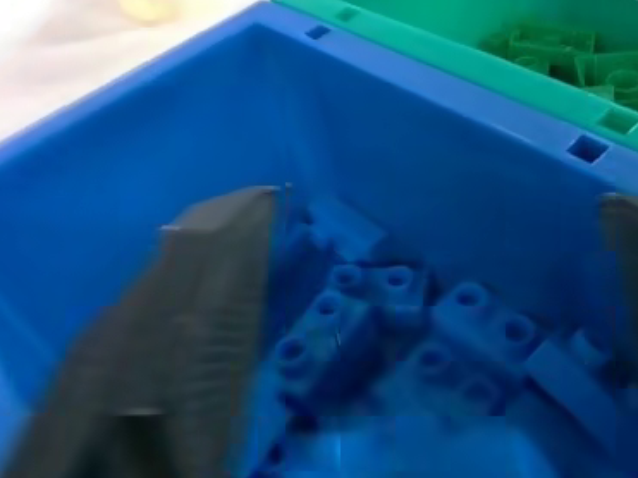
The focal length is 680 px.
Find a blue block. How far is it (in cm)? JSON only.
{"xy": [496, 336], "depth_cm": 18.5}
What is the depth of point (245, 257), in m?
0.086
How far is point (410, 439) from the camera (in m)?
0.171
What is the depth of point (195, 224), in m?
0.084
